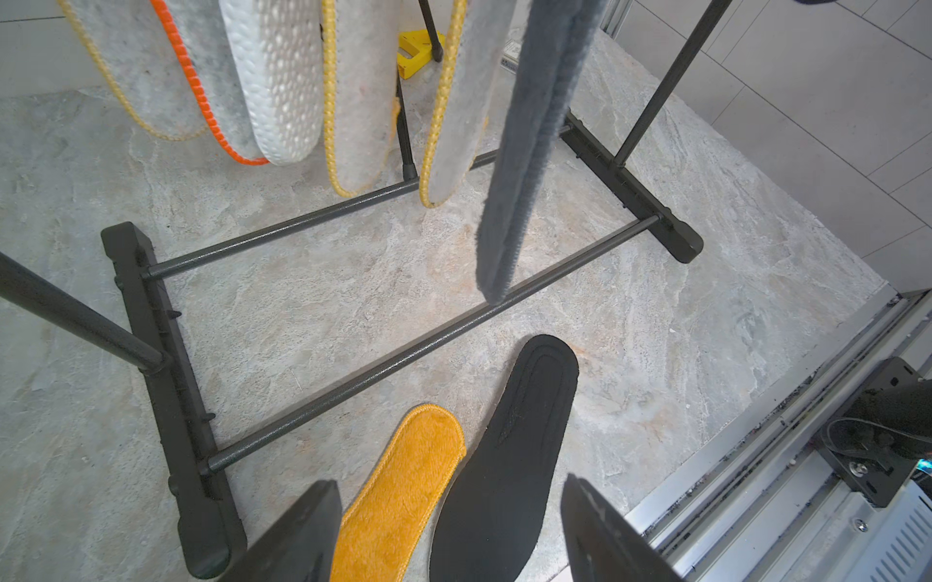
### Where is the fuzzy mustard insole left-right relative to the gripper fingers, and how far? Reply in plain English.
Around 5.0 centimetres left.

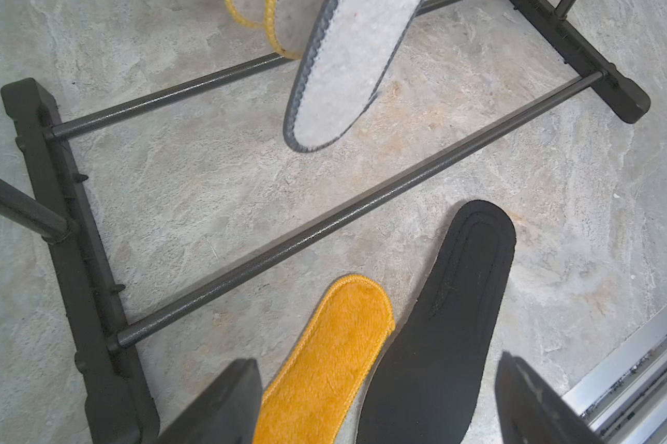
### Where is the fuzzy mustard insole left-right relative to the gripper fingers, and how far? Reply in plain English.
Around 5.2 centimetres left.

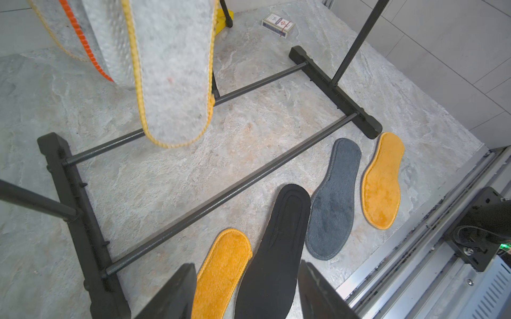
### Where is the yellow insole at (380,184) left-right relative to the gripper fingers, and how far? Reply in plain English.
Around 27.1 centimetres right.

